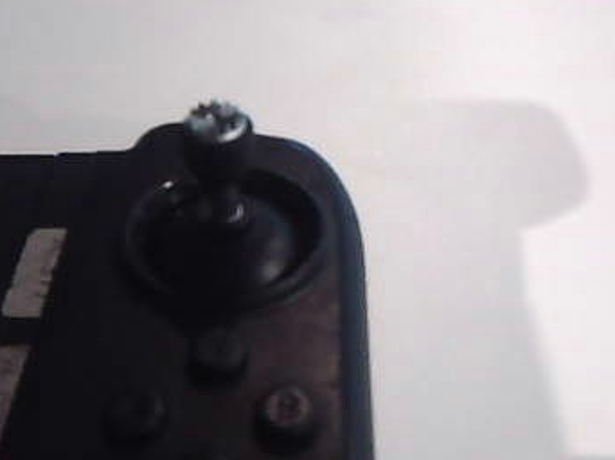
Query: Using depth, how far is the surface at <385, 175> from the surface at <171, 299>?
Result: Somewhere around 8.2 cm.
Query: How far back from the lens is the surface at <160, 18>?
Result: 21.1 cm from the camera.
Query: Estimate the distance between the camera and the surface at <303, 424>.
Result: 9.1 cm from the camera.
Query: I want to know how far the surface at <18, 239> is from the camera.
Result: Approximately 12.9 cm.
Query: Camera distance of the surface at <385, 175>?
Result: 17.6 cm, roughly.
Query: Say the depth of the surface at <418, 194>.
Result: Its depth is about 17.2 cm.
